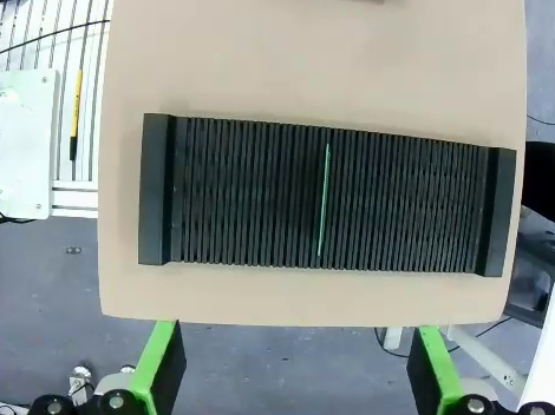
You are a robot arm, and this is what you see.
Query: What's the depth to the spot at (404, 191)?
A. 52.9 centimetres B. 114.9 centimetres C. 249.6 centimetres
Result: A
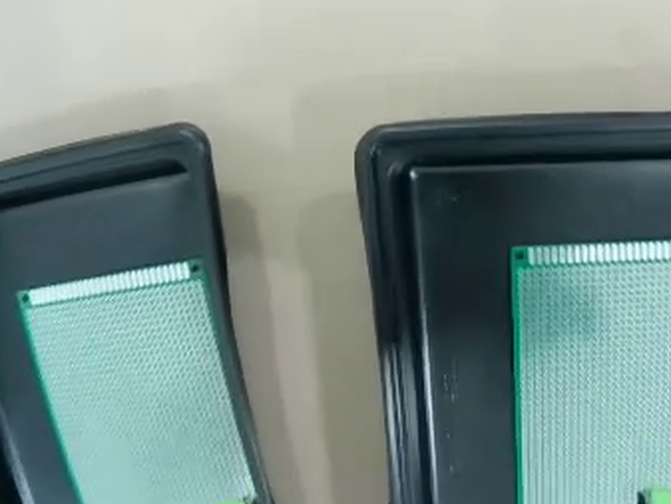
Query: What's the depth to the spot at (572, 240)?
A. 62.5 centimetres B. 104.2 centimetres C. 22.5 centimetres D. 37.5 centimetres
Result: C
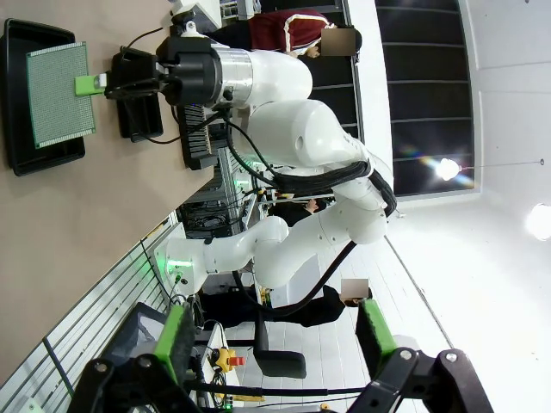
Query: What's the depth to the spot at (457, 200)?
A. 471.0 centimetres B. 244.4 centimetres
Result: A
